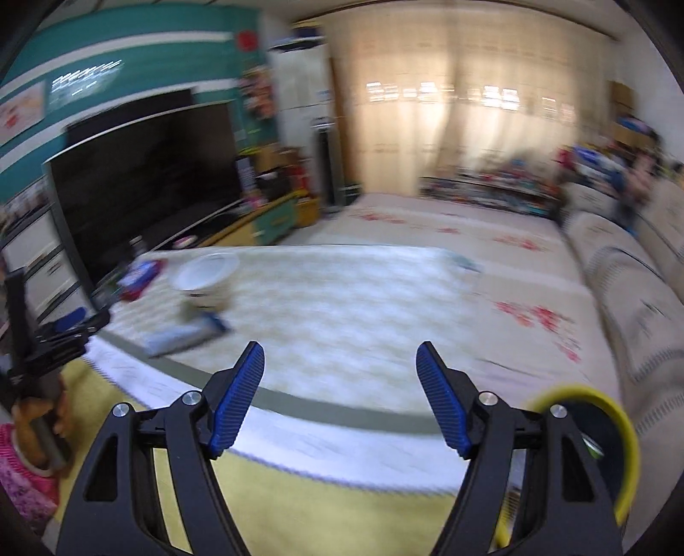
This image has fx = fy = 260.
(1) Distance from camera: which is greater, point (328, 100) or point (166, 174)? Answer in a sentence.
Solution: Out of point (328, 100) and point (166, 174), the one further from the camera is point (328, 100).
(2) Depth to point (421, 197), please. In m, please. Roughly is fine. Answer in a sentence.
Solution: As far as I can tell, point (421, 197) is 2.3 m from the camera.
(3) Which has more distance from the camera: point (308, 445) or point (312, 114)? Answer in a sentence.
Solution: In this photo, of point (312, 114) and point (308, 445), the more distant one is point (312, 114).
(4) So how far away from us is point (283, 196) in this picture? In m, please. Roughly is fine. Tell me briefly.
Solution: Point (283, 196) sits 2.0 m from the camera.
